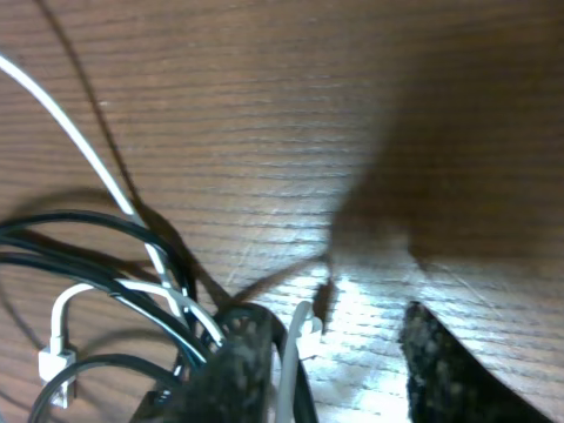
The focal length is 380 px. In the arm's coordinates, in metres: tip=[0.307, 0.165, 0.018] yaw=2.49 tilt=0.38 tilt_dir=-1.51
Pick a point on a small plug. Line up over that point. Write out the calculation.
Small plug: at (52, 362)
Spot straight below the gripper: (352, 305)
Offset right in the image ≈ -0.132 m
Offset up in the image ≈ -0.041 m
Image right, in the arm's axes = (cos(yaw), sin(yaw)) = (cos(2.49), sin(2.49)) = (-0.795, 0.606)
Image up, in the arm's axes = (-sin(yaw), cos(yaw)) = (-0.606, -0.795)
Move = offset right · image right + offset up · image up = -0.132 · (-0.795, 0.606) + (-0.041) · (-0.606, -0.795) = (0.130, -0.047) m
New position = tip + move = (0.307, 0.165) + (0.130, -0.047) = (0.437, 0.118) m
Distance to move = √(0.130² + (-0.047)²) = 0.138 m
Lined up before moving (within 0.02 m)? 0.138 ≥ 0.02, so no
